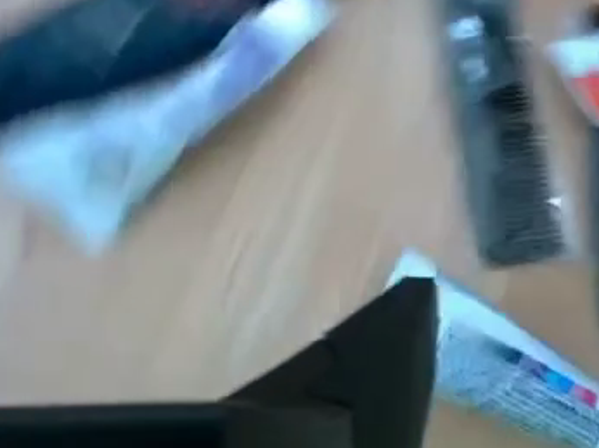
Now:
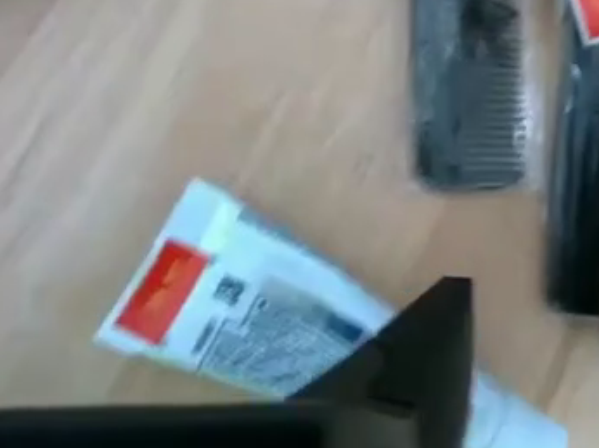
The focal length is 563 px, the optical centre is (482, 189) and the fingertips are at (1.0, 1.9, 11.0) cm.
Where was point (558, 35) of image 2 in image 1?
[579, 139]
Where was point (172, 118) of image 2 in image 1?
[316, 238]
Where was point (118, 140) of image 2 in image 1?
[284, 256]
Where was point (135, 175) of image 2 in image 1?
[296, 281]
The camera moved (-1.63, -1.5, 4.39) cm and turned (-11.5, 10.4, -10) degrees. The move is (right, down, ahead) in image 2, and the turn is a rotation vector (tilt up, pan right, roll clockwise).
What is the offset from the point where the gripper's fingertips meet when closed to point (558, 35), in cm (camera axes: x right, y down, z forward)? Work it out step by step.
Match in image 1: (579, 139)
Lens distortion: small
With the camera's turn undone = (579, 139) rotated by (11.5, -10.4, 10) degrees = (495, 33)
Shift in x = 495 - 558 = -63 px
Pixels from centre = 495 - 482 = 13 px
Depth = (focal length * move right - pixels from centre * move ahead) / shift = (563 * (-1.63) - 13 * 4.39) / (-63) = (-917.69 - 57.07) / (-63) = -974.76 / (-63) = 15.5 cm
Right of the camera = (x - centre x) * depth / focal length = (558 - 482) * 15.5 / 563 = 2.1 cm
Down from the camera = (y - centre y) * depth / focal length = (35 - 189) * 15.5 / 563 = -4.2 cm
From the fingertips = (right, down, depth) - fingertips = (2.1, -4.2, 15.5) - (1.0, 1.9, 11.0) = (1.1, -6.1, 4.5) cm
Between the fingers? no
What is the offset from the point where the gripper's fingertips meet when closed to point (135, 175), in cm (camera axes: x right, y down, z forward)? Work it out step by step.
Match in image 1: (296, 281)
Lens distortion: small
With the camera's turn undone = (296, 281) rotated by (11.5, -10.4, 10) degrees = (172, 125)
Shift in y = 125 - 175 = -50 px
Pixels from centre = 125 - 189 = -64 px
Depth = (focal length * move down - pixels from centre * move ahead) / shift = (563 * (-1.5) - (-64) * 4.39) / (-50) = (-844.5 - (-280.96)) / (-50) = -563.54 / (-50) = 11.3 cm
Right of the camera = (x - centre x) * depth / focal length = (135 - 482) * 11.3 / 563 = -7.0 cm
Down from the camera = (y - centre y) * depth / focal length = (175 - 189) * 11.3 / 563 = -0.3 cm
From the fingertips = (right, down, depth) - fingertips = (-7.0, -0.3, 11.3) - (1.0, 1.9, 11.0) = (-8.0, -2.2, 0.3) cm
Between the fingers? no
